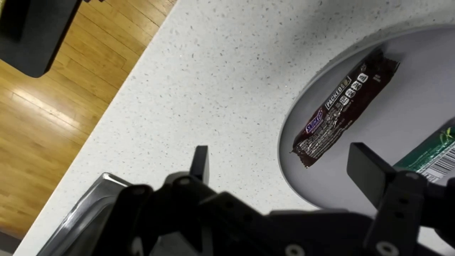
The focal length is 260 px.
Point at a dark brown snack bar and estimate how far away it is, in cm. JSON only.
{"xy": [367, 79], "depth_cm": 23.4}
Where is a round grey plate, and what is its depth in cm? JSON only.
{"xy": [411, 107], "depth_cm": 27.5}
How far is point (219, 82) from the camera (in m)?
0.277
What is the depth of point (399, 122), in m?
0.286
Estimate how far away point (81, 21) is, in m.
1.122
